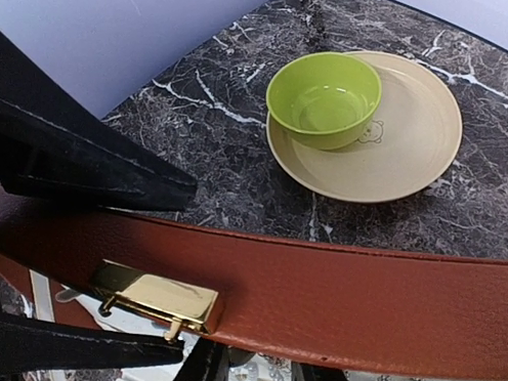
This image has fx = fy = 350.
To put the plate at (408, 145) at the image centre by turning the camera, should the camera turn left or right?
right
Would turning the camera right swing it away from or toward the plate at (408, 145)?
toward
